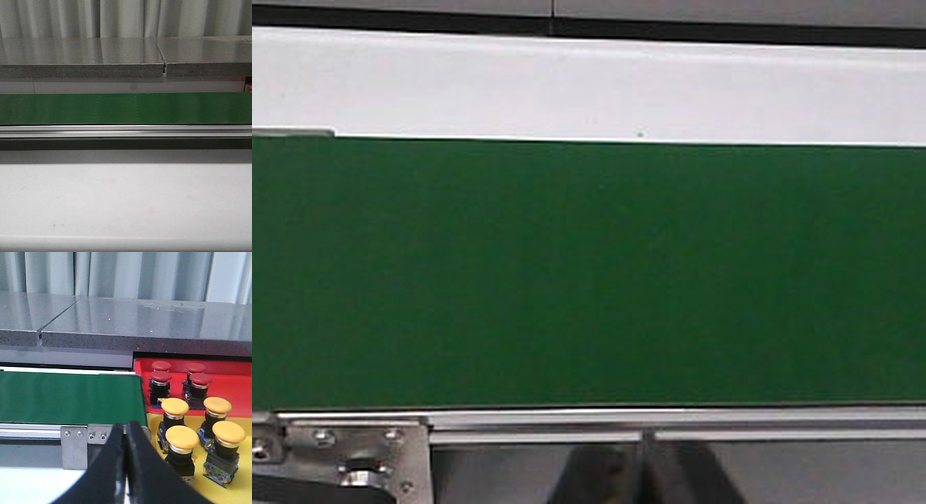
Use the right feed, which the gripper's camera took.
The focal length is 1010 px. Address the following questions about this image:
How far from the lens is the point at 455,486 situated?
42.4 cm

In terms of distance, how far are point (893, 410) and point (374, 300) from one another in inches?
7.99

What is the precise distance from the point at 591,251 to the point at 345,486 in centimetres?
13.4

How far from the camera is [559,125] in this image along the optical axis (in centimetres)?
58.5

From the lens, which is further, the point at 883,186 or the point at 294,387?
the point at 883,186

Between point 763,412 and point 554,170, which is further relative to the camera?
point 554,170

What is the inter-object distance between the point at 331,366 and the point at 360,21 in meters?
0.326

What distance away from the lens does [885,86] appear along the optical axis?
62.3 cm

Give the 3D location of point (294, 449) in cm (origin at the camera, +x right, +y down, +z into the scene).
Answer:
(-10.6, 7.1, 37.0)

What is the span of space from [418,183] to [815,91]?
280mm

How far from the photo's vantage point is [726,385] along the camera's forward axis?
14.83 inches

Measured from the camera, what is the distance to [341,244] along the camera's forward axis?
16.51 inches

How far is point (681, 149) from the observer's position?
18.39 inches

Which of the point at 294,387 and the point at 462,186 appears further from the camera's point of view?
the point at 462,186

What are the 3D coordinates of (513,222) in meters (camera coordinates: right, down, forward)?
(-0.032, -0.013, 0.432)

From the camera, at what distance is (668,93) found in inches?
23.93

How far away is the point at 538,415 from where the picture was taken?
367mm

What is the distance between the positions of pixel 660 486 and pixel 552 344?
28.6 cm

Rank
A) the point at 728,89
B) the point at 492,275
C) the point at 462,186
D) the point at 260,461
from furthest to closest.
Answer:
the point at 728,89 > the point at 462,186 > the point at 492,275 > the point at 260,461

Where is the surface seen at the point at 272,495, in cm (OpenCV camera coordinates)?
(-11.1, 8.5, 36.0)

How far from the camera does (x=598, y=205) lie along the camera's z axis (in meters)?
0.441

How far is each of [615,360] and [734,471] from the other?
0.090 meters

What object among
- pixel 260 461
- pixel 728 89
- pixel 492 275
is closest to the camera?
pixel 260 461
